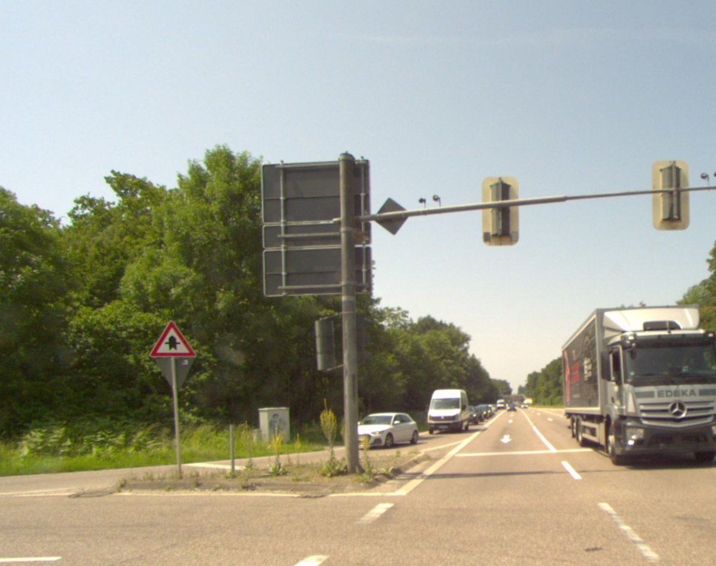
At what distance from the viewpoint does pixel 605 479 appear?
9791 mm

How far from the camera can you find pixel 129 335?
27337 mm

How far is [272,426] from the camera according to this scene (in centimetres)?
2494

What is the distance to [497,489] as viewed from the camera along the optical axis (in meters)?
9.75

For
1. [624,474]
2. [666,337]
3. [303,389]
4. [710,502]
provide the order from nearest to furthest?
[710,502] → [624,474] → [666,337] → [303,389]

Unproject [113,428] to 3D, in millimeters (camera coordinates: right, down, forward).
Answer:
(-8619, 5556, 22787)

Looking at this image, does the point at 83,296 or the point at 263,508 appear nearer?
the point at 263,508

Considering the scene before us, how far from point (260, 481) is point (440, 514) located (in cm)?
510

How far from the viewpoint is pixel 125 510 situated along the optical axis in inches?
398

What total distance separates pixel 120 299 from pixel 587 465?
2503 centimetres

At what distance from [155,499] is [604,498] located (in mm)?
8368

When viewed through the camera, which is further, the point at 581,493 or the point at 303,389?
the point at 303,389

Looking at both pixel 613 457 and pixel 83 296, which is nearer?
pixel 613 457

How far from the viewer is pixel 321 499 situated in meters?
10.0

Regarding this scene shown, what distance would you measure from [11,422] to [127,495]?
1242cm

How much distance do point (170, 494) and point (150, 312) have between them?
2040 cm

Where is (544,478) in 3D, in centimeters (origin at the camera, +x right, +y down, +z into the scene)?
(387, 403, 1060)

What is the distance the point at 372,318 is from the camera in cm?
4446

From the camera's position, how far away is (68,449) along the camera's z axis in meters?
20.0

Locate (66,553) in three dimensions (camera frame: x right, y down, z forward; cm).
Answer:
(-335, 325, 714)

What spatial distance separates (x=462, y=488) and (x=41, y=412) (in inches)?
665

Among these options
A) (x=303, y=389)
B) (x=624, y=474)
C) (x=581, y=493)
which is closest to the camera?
(x=581, y=493)

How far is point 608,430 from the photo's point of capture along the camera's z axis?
39.1ft
